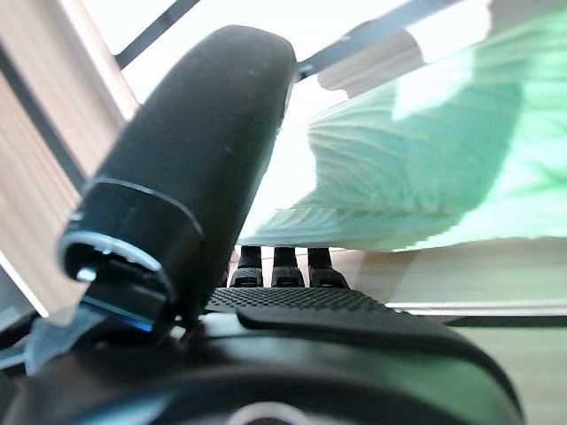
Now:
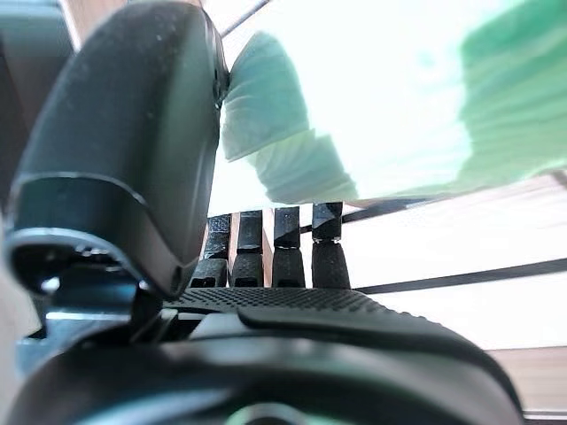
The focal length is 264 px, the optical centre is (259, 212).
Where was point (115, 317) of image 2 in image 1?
moved
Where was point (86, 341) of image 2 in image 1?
on the gripper
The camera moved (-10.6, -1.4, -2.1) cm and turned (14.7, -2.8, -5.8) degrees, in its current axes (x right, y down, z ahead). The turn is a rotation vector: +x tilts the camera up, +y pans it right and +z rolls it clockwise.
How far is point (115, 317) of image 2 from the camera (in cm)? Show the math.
Same point in image 1: it moved, so can't triangulate
Depth by eye ≈ 4.8 cm
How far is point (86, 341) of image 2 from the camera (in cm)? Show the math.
Same point in image 1: it moves with the camera, so can't triangulate
Depth by eye ≈ 4.8 cm
